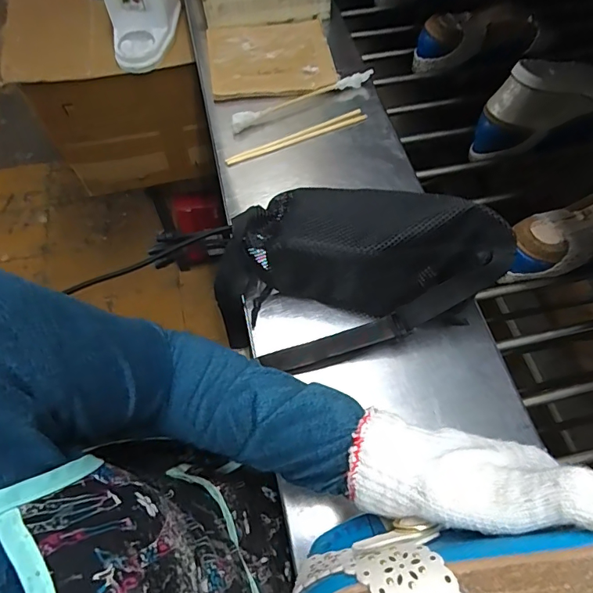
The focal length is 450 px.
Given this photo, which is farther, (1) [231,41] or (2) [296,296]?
(1) [231,41]

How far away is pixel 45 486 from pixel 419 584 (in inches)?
6.30

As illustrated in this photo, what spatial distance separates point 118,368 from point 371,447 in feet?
0.479

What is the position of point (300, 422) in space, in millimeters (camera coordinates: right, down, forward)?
(3, 77, 275)

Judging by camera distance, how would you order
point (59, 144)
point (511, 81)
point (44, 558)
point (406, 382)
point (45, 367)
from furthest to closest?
point (59, 144) > point (511, 81) > point (406, 382) > point (45, 367) > point (44, 558)

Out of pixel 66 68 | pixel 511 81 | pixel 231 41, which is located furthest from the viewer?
pixel 66 68

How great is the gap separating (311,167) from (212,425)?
368 millimetres

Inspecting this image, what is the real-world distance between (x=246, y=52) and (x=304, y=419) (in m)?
0.586

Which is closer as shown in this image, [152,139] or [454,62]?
[454,62]

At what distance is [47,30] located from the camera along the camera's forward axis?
1.016 meters

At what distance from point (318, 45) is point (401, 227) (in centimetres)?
40.1

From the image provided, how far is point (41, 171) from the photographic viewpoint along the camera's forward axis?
5.401 feet

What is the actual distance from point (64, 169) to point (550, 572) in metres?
1.803

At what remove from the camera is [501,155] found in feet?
2.016

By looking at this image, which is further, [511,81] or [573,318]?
[573,318]

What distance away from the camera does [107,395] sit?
238mm

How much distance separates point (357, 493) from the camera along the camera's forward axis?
252 mm

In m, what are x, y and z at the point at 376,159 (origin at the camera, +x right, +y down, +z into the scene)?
(0.102, -0.173, 0.567)

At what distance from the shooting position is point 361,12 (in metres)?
0.804

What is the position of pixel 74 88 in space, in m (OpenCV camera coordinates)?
(-0.393, -0.368, 0.792)

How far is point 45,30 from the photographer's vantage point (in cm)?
101.6

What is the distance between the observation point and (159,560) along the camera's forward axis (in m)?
0.197

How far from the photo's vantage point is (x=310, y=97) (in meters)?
0.617
